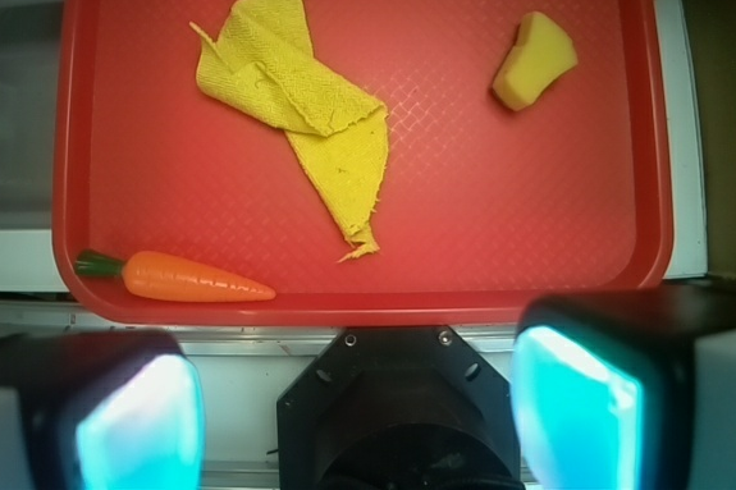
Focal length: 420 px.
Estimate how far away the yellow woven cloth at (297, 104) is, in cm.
28.3
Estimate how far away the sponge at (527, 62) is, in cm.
29.5
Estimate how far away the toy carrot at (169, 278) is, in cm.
27.6
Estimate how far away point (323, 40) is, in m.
0.298
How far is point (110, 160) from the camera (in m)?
0.290
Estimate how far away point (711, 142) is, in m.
0.298
